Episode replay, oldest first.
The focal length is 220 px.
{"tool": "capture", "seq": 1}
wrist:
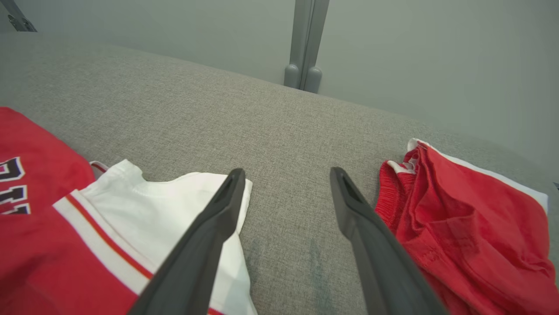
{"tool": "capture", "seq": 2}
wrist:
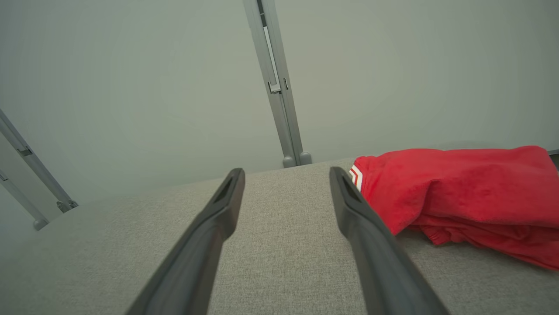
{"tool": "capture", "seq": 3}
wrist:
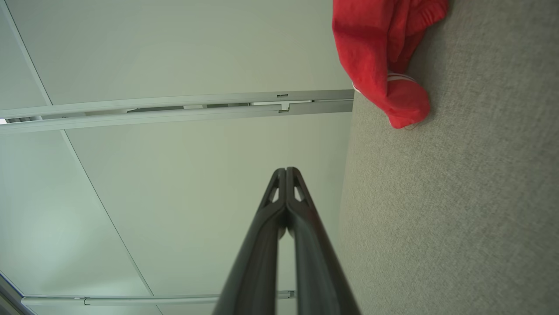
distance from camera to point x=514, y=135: 10 cm
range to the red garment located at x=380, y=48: 16 cm
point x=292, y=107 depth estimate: 55 cm
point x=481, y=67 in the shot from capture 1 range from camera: 43 cm
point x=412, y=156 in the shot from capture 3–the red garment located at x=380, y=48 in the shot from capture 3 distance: 9 cm
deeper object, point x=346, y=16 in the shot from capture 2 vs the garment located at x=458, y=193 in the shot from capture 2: point x=346, y=16 in the shot from capture 2
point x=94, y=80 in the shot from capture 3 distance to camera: 52 cm
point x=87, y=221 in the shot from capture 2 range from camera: 42 cm
